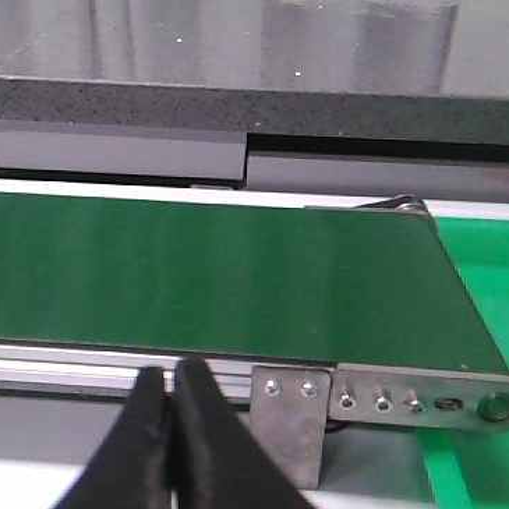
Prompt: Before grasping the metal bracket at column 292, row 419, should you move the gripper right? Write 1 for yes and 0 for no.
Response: 1

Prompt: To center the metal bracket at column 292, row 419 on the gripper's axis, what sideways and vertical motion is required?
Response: right by 5.1 cm, down by 11.5 cm

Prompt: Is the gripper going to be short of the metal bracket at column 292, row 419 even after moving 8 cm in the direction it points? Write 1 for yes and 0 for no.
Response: 1

